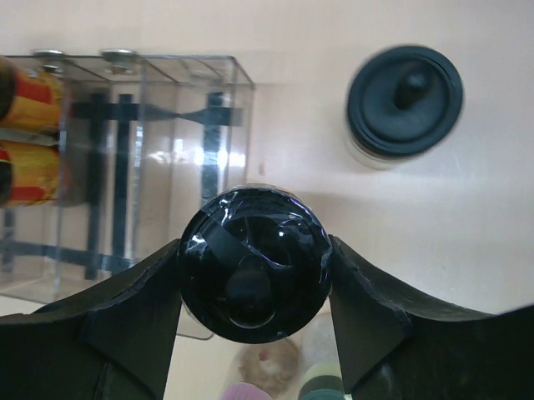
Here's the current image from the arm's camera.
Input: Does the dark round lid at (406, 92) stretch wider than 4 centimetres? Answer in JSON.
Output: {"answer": true}
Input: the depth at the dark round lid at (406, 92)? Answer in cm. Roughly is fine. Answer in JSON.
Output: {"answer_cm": 15}
